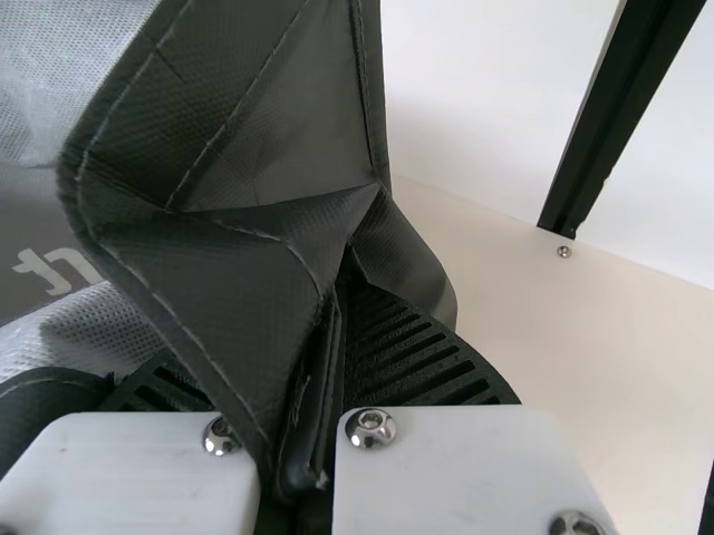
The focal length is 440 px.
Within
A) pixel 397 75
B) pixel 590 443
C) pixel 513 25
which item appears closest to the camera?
pixel 513 25

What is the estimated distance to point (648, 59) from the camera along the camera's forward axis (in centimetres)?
28.4

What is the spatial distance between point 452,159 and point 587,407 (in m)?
0.267

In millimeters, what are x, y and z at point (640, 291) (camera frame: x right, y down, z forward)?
(273, 24, 419)

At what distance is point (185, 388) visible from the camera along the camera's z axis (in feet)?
0.254

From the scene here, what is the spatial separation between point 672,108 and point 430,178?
24.3cm

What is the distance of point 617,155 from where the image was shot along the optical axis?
0.351 meters

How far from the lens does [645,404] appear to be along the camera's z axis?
1.209 feet

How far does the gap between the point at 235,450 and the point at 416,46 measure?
383 millimetres

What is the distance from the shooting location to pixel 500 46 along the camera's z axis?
332mm

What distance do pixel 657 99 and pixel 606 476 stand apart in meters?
0.287

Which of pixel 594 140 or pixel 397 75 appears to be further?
pixel 397 75

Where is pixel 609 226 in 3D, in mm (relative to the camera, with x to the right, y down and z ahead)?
(242, -38, 417)

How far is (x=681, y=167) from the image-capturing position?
1.092 ft

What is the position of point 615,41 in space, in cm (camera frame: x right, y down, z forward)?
(16.9, -14.8, 28.5)

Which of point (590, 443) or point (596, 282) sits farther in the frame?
point (596, 282)

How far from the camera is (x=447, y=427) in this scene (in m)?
0.066

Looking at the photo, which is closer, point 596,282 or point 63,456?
point 63,456

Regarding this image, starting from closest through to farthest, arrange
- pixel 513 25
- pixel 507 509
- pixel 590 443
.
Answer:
pixel 507 509 < pixel 513 25 < pixel 590 443

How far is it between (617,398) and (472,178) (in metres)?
0.248

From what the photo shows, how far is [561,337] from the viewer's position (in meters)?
0.406

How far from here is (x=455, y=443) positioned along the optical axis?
0.210ft

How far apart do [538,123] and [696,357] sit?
0.820 feet
